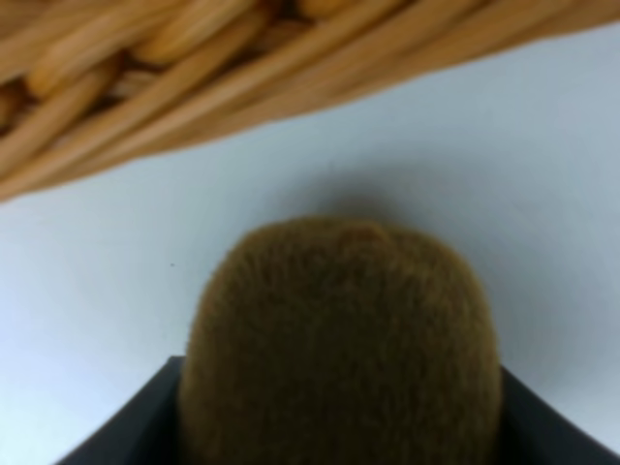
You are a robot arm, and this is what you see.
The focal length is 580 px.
distance from camera to the point at column 177, row 235 in inches? -> 5.5 in or so.
How far does the camera sit from the point at column 225, row 168 in inches? -> About 5.4 in.
Q: distance between the point at column 483, row 228 and the point at column 177, row 235 in inches? -> Somewhere around 2.8 in.
How far away from the viewer does the point at column 387, row 108 sit in inches? -> Estimated at 5.1 in.
For this image, determine the depth of the point at column 494, row 217. In inches, please. -> Around 5.1 in.
Distance of the point at column 158, row 235 from the lens in inches? -> The camera is 5.5 in from the point at column 158, row 235.
From where this photo was taken, how far away is the point at column 483, row 228 in inches? -> About 5.2 in from the camera.
What depth would a depth sensor at the camera report for the point at column 440, row 133 in inches? -> The depth is 5.1 in.
